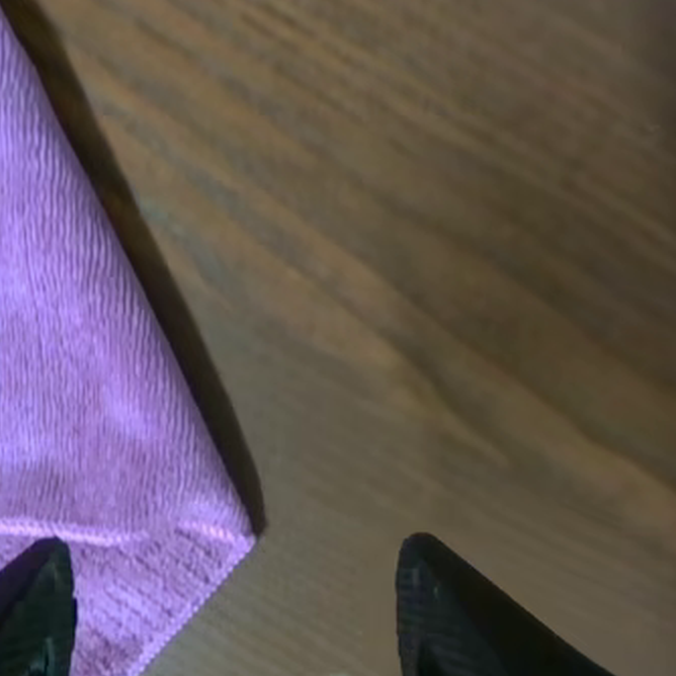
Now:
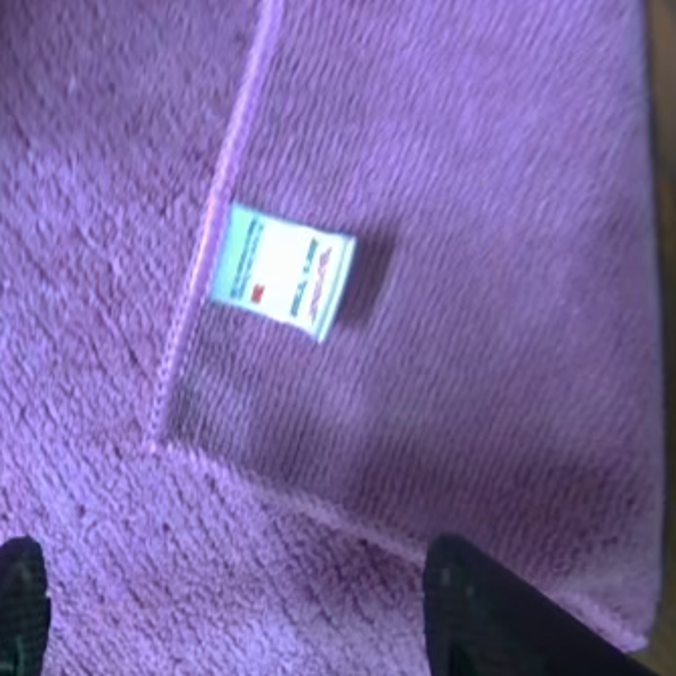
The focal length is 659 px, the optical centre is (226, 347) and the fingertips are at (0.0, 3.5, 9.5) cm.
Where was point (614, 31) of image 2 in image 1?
[37, 162]
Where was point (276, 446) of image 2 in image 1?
out of view
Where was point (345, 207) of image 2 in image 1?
out of view
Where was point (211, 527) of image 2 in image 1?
out of view
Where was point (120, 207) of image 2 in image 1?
out of view
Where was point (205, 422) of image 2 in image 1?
out of view
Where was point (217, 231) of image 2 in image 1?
out of view
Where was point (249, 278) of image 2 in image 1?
out of view
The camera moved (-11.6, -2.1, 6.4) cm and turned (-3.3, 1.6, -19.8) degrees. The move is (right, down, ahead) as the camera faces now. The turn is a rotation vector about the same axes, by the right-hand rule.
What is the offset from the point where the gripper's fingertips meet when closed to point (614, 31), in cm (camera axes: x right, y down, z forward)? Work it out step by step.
In image 1: (37, 162)
Lens distortion: small
Without the rotation = (37, 162) rotated by (3.3, -1.6, 19.8) degrees = (96, 61)
Shift in x = 96 - 614 = -518 px
Pixels from centre = 96 - 226 = -130 px
Depth = (focal length * move right - pixels from centre * move ahead) / shift = (659 * (-11.6) - (-130) * 6.4) / (-518) = (-7644.4 - (-832)) / (-518) = -6812.4 / (-518) = 13.2 cm
Right of the camera = (x - centre x) * depth / focal length = (614 - 226) * 13.2 / 659 = 7.8 cm
Down from the camera = (y - centre y) * depth / focal length = (31 - 347) * 13.2 / 659 = -6.3 cm
From the fingertips = (right, down, depth) - fingertips = (7.8, -6.3, 13.2) - (0.0, 3.5, 9.5) = (7.8, -9.8, 3.7) cm
If I closed now, would that point be between the fingertips? no
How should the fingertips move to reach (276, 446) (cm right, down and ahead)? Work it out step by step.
In image 1: out of view, so can't triangulate
Depth ~ 15.3 cm
Right of the camera = (x - centre x) * depth / focal length = (276 - 226) * 15.3 / 659 = 1.2 cm
Down from the camera = (y - centre y) * depth / focal length = (446 - 347) * 15.3 / 659 = 2.3 cm
From the fingertips = (right, down, depth) - fingertips = (1.2, 2.3, 15.3) - (0.0, 3.5, 9.5) = (1.2, -1.2, 5.8) cm
If I closed now, would that point be between the fingertips? no
